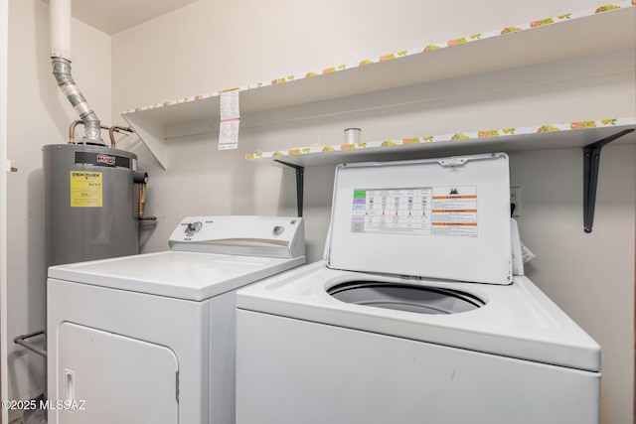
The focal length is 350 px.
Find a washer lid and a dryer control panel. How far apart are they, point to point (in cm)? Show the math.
Washer lid: pixel (424, 218), depth ≈ 104.5 cm
Dryer control panel: pixel (240, 235), depth ≈ 130.0 cm
Offset across the image ≈ 61.0 cm
Depth offset = 130.0 − 104.5 = 25.5 cm
Straight-line distance = √(offset across the image² + depth offset²) = √(61.0² + 25.5²) = 66.1 cm
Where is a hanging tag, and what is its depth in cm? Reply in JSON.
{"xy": [229, 120], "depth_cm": 127.7}
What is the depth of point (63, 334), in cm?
100.8
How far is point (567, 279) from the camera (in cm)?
104.7
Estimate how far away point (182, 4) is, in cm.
164.3
